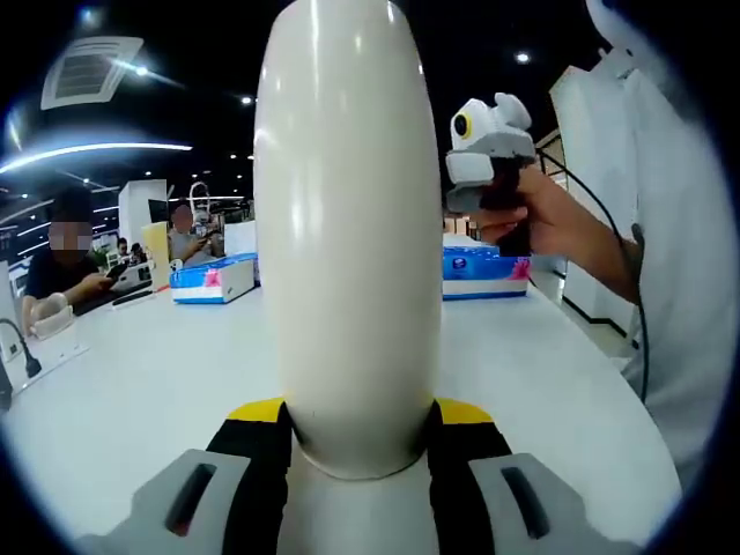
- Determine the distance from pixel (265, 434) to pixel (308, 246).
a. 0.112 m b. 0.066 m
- b
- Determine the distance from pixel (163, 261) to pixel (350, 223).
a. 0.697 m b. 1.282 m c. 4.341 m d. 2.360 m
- a
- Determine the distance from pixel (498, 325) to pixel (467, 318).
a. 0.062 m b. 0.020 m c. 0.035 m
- c
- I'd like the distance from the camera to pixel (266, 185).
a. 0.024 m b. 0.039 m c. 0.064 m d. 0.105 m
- c
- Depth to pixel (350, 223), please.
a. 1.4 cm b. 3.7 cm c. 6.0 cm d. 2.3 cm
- c
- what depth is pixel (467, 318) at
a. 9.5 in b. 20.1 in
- a
